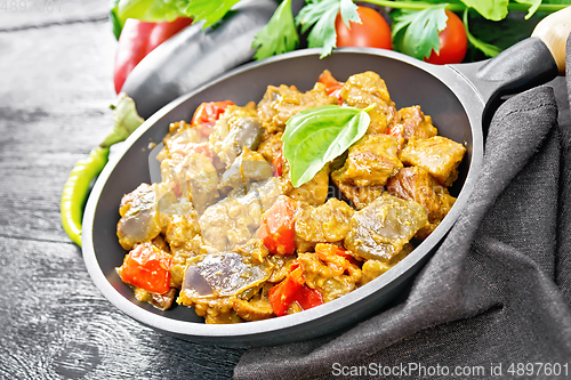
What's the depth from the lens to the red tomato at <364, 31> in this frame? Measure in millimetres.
433 mm
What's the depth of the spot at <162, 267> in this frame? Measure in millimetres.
336 mm
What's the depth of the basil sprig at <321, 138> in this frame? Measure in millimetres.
336 mm
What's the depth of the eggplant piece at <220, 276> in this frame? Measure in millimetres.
319 mm
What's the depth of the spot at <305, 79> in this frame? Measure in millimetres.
412 mm
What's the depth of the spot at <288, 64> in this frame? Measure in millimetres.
406 mm
